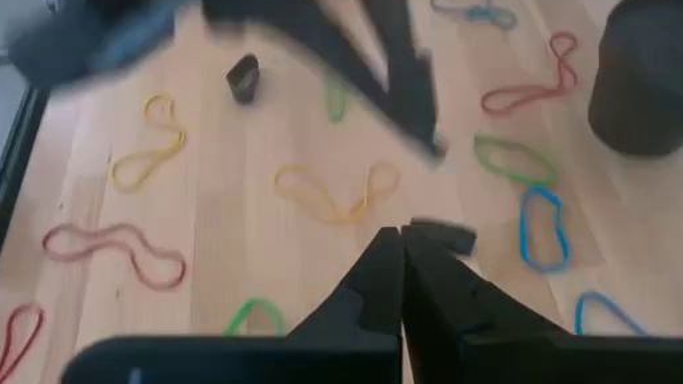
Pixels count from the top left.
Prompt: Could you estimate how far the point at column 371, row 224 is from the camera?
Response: about 37.2 centimetres

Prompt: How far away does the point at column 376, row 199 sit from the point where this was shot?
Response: about 38.2 centimetres

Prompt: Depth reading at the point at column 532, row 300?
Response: about 32.6 centimetres

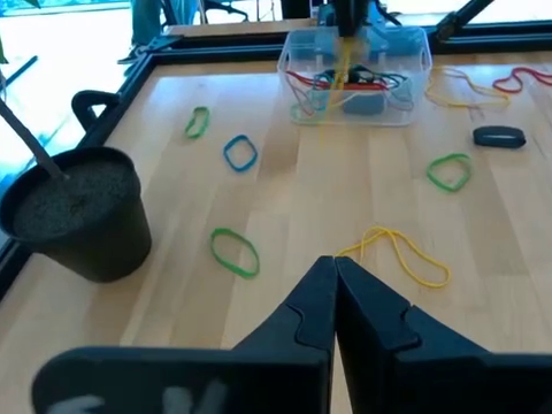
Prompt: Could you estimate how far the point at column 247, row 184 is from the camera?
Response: about 46.3 centimetres

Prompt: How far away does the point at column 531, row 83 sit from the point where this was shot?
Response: about 53.9 centimetres

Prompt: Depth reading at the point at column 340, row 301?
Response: about 8.8 centimetres

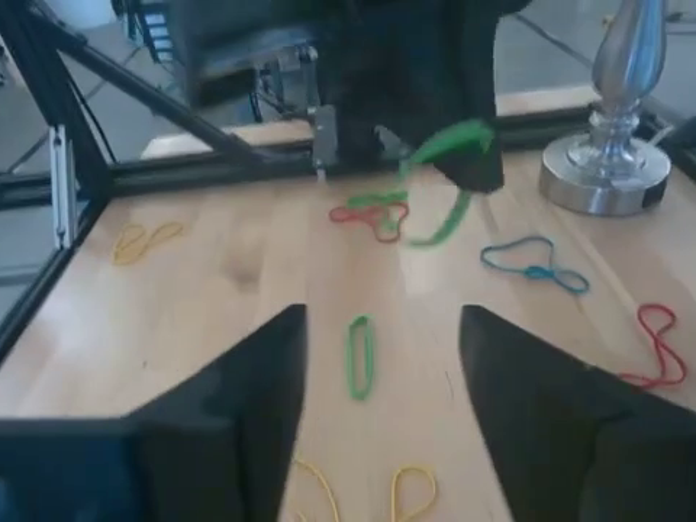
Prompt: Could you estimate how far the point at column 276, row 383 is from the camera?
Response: about 7.5 centimetres

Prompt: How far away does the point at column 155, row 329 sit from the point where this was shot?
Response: about 43.4 centimetres

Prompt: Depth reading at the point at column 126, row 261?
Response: about 52.3 centimetres

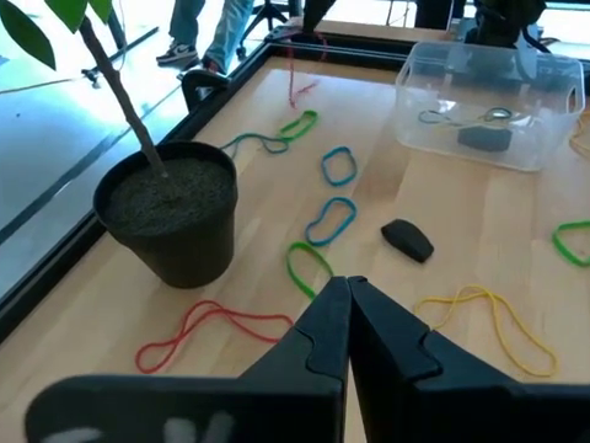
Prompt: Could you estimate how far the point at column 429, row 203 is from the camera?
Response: about 43.6 centimetres

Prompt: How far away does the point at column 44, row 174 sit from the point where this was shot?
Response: about 192.3 centimetres

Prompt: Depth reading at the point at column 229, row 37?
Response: about 233.3 centimetres

